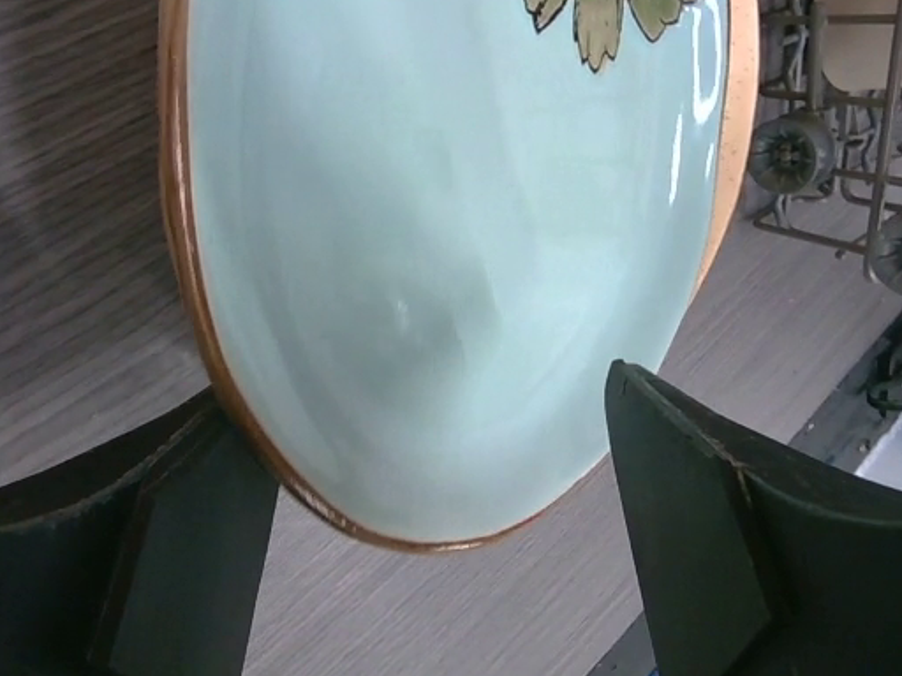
* **the plate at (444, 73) ahead of fingertips along the gripper's pointing direction:** 6 cm
